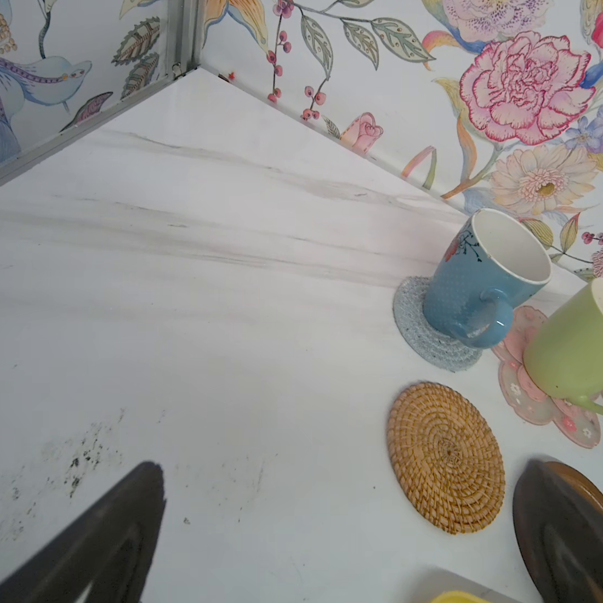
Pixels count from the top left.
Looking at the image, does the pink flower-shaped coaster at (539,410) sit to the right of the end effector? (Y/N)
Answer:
Y
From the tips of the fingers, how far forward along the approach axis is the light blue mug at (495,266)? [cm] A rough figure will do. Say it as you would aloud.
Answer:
twenty centimetres
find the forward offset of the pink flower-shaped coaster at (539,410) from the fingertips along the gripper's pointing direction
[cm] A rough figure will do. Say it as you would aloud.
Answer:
twenty-one centimetres
